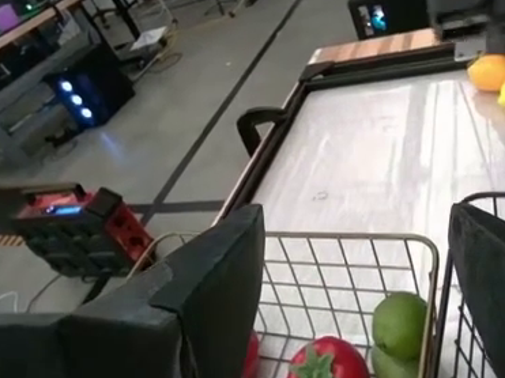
Which way, up or down in the wrist camera picture, should the jaws move so they point straight at the tomato at pixel column 328, row 365? Tell me briefly. -> That's a move down.
Am I supposed to move up or down in my camera frame to point at the fruit at pixel column 400, row 310? Tell me briefly. -> Down, in the camera frame.
Which way is the fruit at pixel column 400, row 310, left or right of the gripper jaws? Tell me briefly. -> From what I can see, right.
remaining gripper advance to the fruit at pixel column 400, row 310 in cm? Tell me briefly. -> I'd say 18 cm.
If the end effector travels 32 cm straight along where it's pointed, does it stop short of the tomato at pixel column 328, row 365? Return a boolean. -> False
